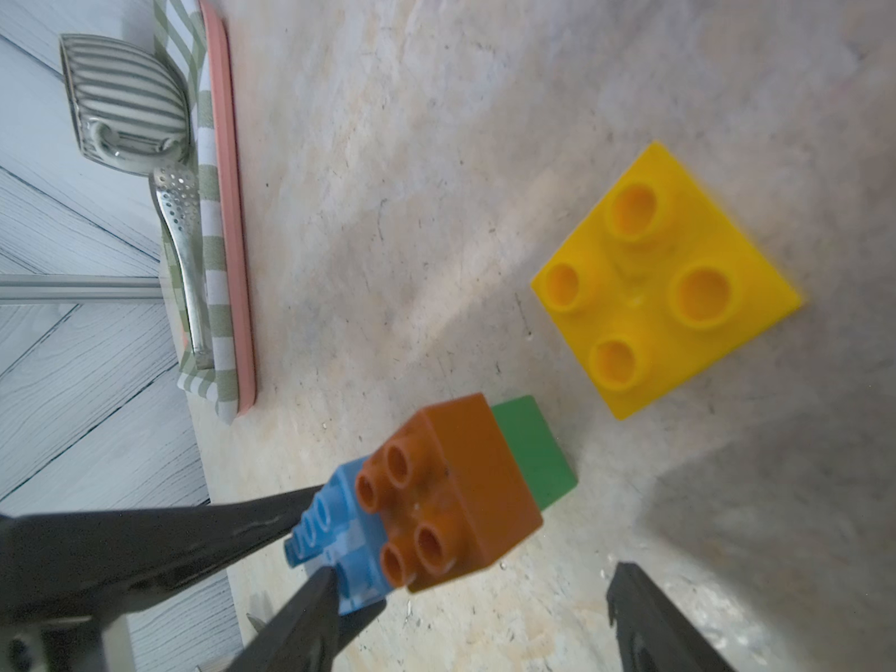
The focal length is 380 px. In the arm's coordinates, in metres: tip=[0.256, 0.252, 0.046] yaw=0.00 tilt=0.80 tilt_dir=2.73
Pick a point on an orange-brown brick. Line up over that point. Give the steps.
Orange-brown brick: at (442, 484)
Where the gripper would land: (563, 510)
Offset right in the image: about 0.004 m
Offset up in the image: about 0.030 m
Image right, in the arm's axes = (cos(yaw), sin(yaw)) = (cos(0.00), sin(0.00)) = (1.000, 0.000)
Image up, in the arm's axes = (-sin(yaw), cos(yaw)) = (0.000, 1.000)
Move = offset right * image right + offset up * image up = 0.004 * (1.000, 0.000) + 0.030 * (0.000, 1.000) = (0.004, 0.030) m
New position = tip + move = (0.256, 0.252) + (0.004, 0.030) = (0.260, 0.282) m
Length of the move = sqrt(0.004^2 + 0.030^2) = 0.030 m
Lined up already (within 0.02 m)? 0.030 >= 0.02, so no
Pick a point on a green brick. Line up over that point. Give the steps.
Green brick: at (550, 479)
Where the gripper would land: (563, 510)
Offset right in the image: about 0.002 m
Offset up in the image: about 0.015 m
Image right, in the arm's axes = (cos(yaw), sin(yaw)) = (cos(0.00), sin(0.00)) = (1.000, 0.000)
Image up, in the arm's axes = (-sin(yaw), cos(yaw)) = (0.000, 1.000)
Move = offset right * image right + offset up * image up = 0.002 * (1.000, 0.000) + 0.015 * (0.000, 1.000) = (0.002, 0.015) m
New position = tip + move = (0.256, 0.252) + (0.002, 0.015) = (0.258, 0.267) m
Length of the move = sqrt(0.002^2 + 0.015^2) = 0.015 m
Lined up already (within 0.02 m)? 0.015 < 0.02, so yes
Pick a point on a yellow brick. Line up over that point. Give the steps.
Yellow brick: at (658, 290)
Where the gripper would land: (563, 510)
Offset right in the image: about 0.037 m
Offset up in the image: about 0.066 m
Image right, in the arm's axes = (cos(yaw), sin(yaw)) = (cos(0.00), sin(0.00)) = (1.000, 0.000)
Image up, in the arm's axes = (-sin(yaw), cos(yaw)) = (0.000, 1.000)
Move = offset right * image right + offset up * image up = 0.037 * (1.000, 0.000) + 0.066 * (0.000, 1.000) = (0.037, 0.066) m
New position = tip + move = (0.256, 0.252) + (0.037, 0.066) = (0.293, 0.318) m
Length of the move = sqrt(0.037^2 + 0.066^2) = 0.076 m
Lined up already (within 0.02 m)? 0.076 >= 0.02, so no
